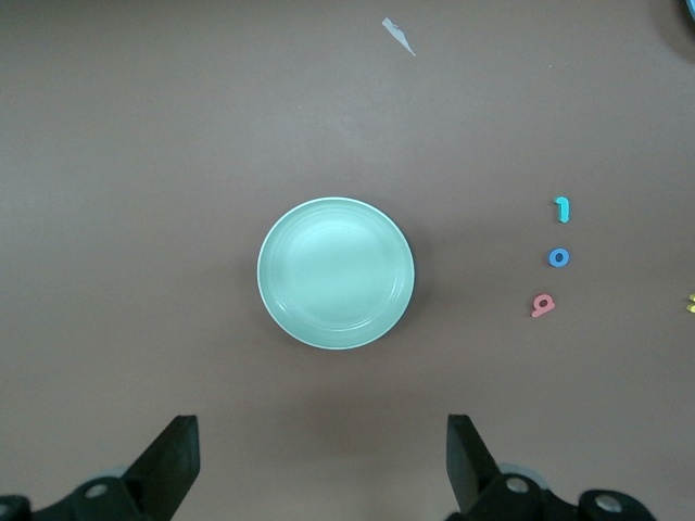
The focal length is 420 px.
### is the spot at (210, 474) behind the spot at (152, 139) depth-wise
Yes.

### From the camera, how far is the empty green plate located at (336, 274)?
The depth is 55.1 cm.

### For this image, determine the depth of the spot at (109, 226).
It's roughly 55.1 cm from the lens.

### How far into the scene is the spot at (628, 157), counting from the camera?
Close to 51.5 cm.

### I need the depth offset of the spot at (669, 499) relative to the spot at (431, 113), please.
Estimated 10.4 cm.

